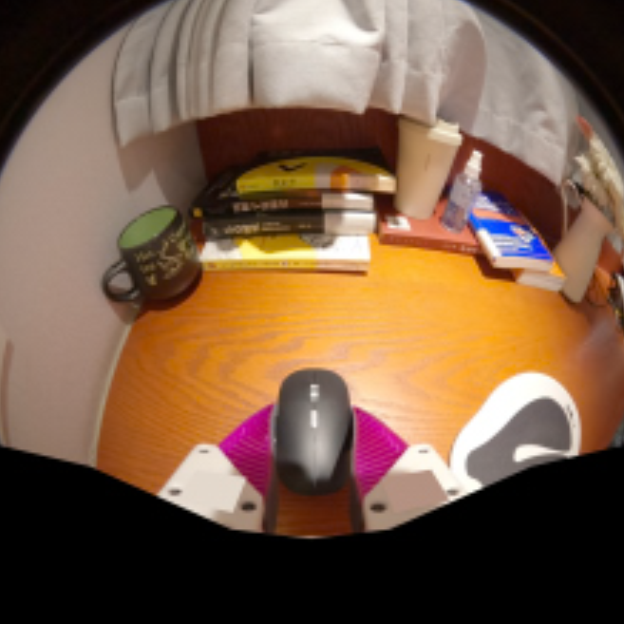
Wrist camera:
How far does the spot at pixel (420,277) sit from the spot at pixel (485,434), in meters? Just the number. 0.21
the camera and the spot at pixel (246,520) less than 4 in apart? yes
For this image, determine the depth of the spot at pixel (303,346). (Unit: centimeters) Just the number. 24
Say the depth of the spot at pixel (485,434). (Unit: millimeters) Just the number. 173
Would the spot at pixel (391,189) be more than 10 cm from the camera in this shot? yes
